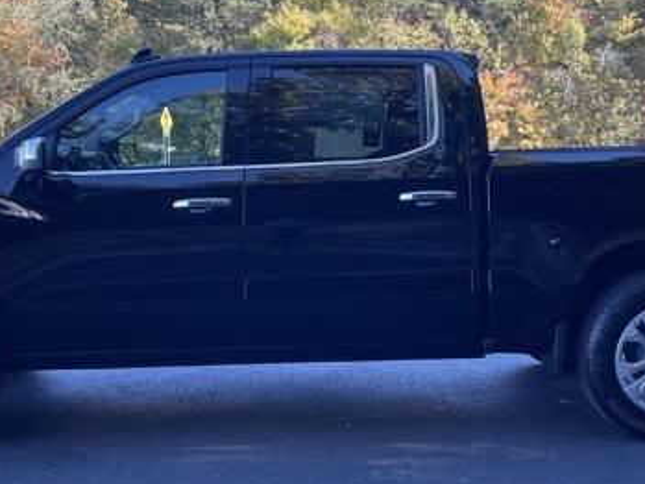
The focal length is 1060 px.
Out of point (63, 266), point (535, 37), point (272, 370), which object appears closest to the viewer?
point (63, 266)

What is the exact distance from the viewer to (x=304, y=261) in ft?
17.6

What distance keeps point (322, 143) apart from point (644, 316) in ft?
6.25

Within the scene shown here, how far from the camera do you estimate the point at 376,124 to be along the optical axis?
549 centimetres

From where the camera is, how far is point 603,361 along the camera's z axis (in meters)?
5.51

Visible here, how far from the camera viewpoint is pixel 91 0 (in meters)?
57.5

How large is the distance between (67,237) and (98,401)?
1582 millimetres

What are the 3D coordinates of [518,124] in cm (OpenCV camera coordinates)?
(816, -489, 4417)

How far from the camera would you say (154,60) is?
5581mm

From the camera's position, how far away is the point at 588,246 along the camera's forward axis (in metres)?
5.50

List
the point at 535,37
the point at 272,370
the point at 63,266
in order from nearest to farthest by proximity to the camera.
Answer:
the point at 63,266 → the point at 272,370 → the point at 535,37

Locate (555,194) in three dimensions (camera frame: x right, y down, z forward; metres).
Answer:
(1.20, -0.24, 5.46)

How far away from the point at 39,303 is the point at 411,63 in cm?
228

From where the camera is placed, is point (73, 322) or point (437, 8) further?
point (437, 8)

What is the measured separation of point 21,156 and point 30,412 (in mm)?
1751

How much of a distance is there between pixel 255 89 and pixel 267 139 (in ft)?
0.92

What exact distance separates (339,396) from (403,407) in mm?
473

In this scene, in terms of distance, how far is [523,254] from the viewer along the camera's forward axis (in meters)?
5.48

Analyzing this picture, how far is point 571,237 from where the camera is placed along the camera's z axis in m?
5.49

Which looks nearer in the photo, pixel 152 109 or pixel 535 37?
pixel 152 109

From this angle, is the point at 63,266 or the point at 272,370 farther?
the point at 272,370

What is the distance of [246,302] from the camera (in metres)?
5.37

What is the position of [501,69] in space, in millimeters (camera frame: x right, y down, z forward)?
(7909, -7627, 46783)
